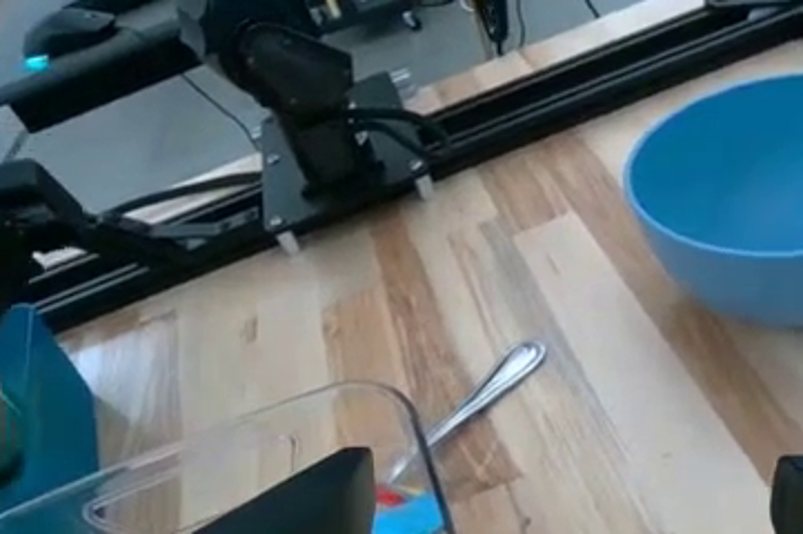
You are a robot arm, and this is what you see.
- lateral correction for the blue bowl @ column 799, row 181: Right
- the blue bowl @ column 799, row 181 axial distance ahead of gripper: 29.7 cm
